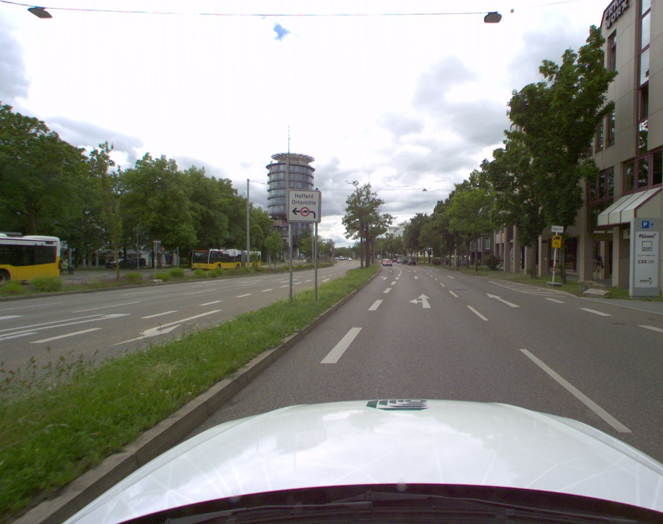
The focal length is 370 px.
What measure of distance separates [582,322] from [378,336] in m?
4.96

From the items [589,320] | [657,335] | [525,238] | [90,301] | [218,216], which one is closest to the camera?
[657,335]

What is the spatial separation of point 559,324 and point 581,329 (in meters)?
0.67

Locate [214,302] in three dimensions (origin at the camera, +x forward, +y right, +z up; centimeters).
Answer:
(1494, -429, -152)

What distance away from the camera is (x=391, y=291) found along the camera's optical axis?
1788cm

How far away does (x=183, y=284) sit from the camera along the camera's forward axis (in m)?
28.7

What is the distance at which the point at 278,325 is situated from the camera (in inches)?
297

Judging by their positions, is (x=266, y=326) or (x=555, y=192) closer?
(x=266, y=326)

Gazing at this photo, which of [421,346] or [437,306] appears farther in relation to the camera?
[437,306]

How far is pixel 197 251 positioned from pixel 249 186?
13.6 m

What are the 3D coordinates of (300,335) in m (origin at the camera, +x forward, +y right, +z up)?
(7.68, -0.56, -1.48)

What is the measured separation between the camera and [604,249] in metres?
23.6

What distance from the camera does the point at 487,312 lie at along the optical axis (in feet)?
32.9

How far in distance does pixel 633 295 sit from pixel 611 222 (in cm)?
525

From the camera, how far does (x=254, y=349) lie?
607 centimetres

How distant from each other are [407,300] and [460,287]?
671 centimetres

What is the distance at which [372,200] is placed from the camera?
52242 mm

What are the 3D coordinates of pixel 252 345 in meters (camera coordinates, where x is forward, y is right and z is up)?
(6.25, -1.21, -1.33)

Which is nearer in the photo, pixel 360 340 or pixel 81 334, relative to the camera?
pixel 360 340

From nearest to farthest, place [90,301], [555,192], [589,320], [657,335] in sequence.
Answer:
[657,335] → [589,320] → [90,301] → [555,192]

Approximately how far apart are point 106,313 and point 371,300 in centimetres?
859

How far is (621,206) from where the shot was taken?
1550 centimetres

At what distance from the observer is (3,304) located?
55.4 ft
